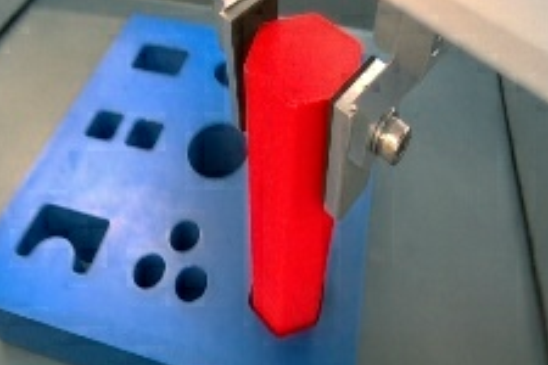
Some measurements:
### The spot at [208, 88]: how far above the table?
approx. 50 millimetres

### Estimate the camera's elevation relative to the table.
approx. 242 millimetres

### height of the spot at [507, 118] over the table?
approx. 0 millimetres

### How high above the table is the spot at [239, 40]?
approx. 170 millimetres

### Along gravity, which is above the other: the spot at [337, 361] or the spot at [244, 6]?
the spot at [244, 6]

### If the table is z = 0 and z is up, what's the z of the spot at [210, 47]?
approx. 50 millimetres

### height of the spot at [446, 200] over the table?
approx. 0 millimetres

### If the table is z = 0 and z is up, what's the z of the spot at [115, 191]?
approx. 50 millimetres

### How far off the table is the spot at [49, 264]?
approx. 49 millimetres

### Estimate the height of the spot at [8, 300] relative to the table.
approx. 49 millimetres

